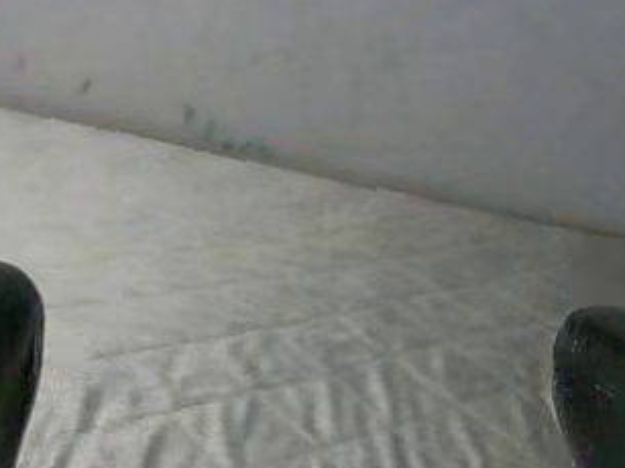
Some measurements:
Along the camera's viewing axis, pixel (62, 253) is 96 centimeters out.
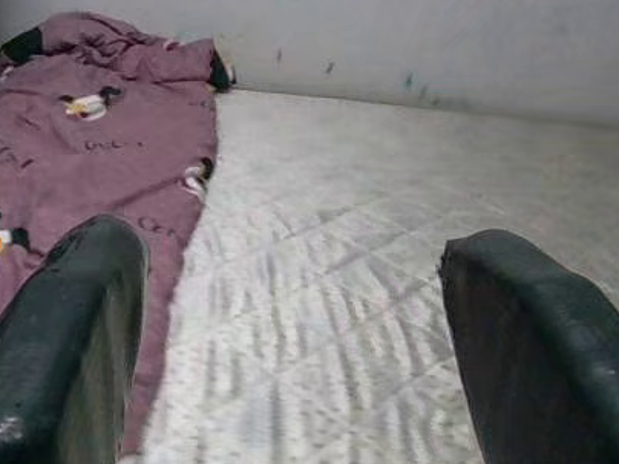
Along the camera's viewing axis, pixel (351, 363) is 68 centimeters out.
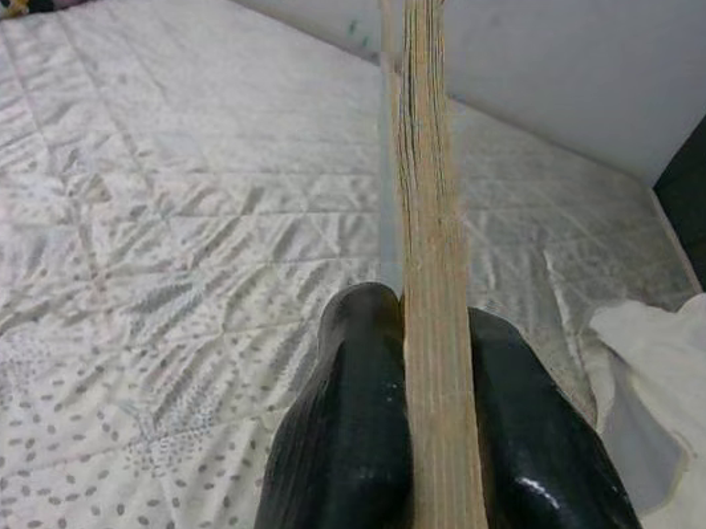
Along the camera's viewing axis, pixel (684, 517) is 42 centimeters out.
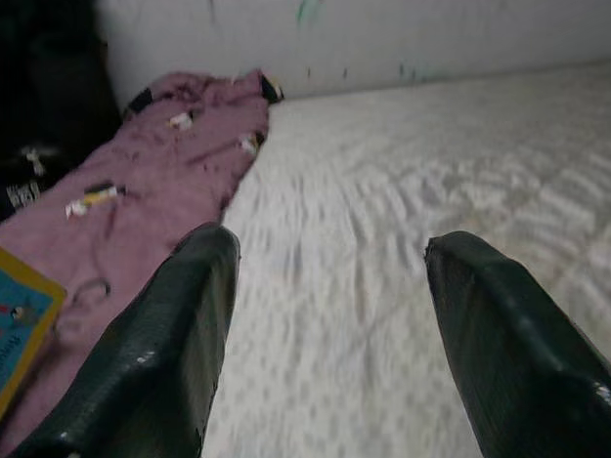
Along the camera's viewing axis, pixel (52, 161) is 111 centimeters out.
